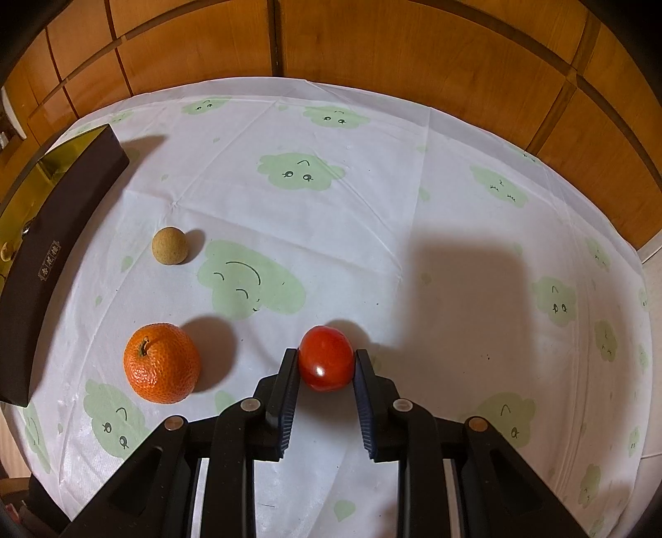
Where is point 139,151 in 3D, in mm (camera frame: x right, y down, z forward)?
(-203, -150, 191)

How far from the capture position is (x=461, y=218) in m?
0.171

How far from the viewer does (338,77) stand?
26.0cm

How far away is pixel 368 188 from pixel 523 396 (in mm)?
184

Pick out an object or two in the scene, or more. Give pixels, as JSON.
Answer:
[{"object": "gold-lined rectangular tin tray", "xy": [54, 252]}]

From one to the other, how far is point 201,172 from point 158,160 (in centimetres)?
6.6

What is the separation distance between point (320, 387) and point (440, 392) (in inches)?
2.66

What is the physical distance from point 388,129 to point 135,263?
0.823ft

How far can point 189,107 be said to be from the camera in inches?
8.98

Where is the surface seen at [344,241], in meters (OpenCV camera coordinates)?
(0.012, -0.029, 0.155)

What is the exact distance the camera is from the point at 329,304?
0.139m

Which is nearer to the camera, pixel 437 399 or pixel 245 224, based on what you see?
pixel 437 399

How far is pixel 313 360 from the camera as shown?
10.9cm

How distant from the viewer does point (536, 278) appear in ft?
0.509

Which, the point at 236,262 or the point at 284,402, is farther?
the point at 236,262

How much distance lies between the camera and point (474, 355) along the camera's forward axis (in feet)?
0.426

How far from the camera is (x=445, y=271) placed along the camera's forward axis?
0.151 m

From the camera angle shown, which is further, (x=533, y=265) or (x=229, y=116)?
(x=229, y=116)
